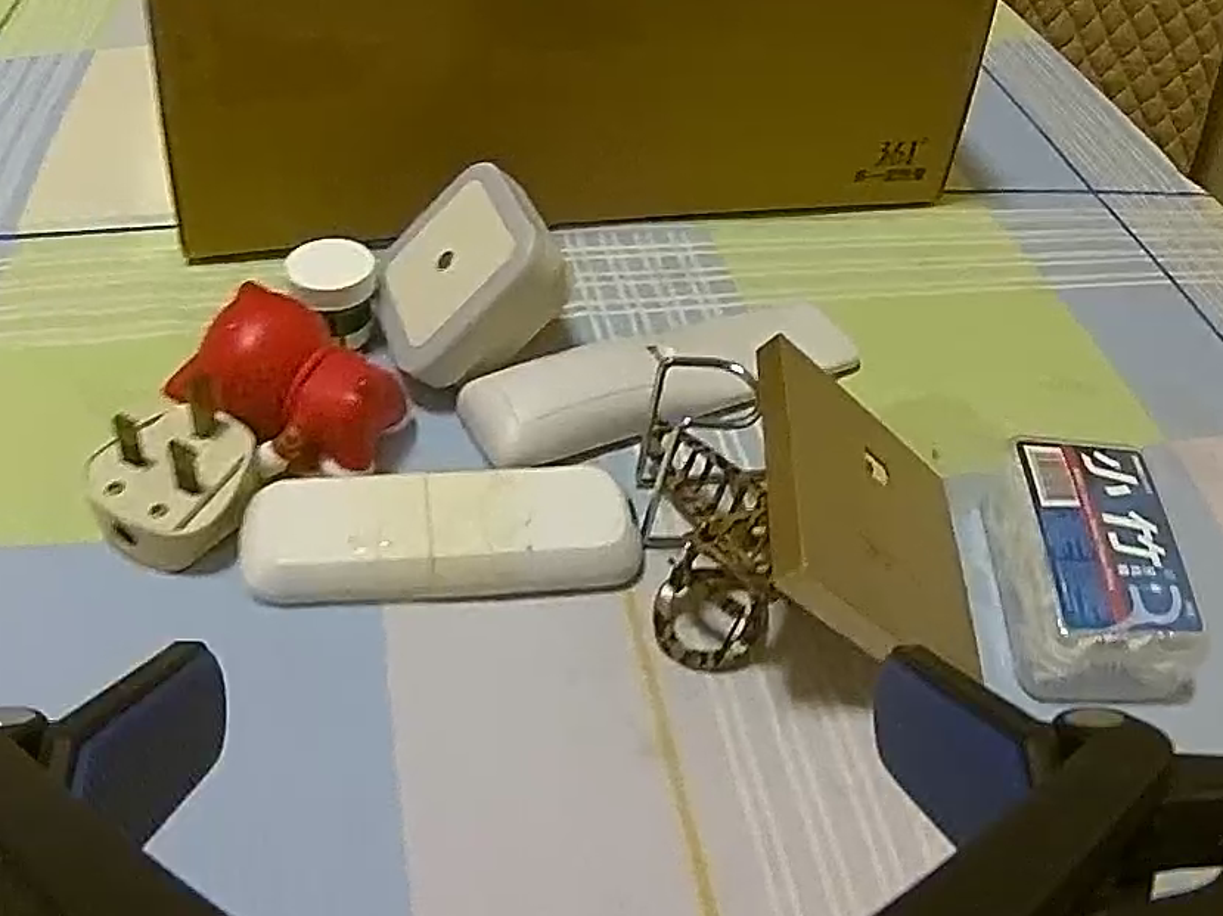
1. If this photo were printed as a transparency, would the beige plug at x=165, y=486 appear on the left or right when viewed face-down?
Right.
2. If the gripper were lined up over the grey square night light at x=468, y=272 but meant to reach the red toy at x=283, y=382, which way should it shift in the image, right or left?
Left.
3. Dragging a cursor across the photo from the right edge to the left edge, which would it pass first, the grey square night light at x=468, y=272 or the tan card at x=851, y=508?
The tan card.
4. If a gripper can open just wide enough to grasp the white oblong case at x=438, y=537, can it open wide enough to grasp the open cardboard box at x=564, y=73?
No.
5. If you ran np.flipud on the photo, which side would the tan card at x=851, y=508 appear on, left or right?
Right.
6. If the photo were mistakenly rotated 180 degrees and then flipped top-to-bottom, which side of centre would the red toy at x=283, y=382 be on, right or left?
Right.
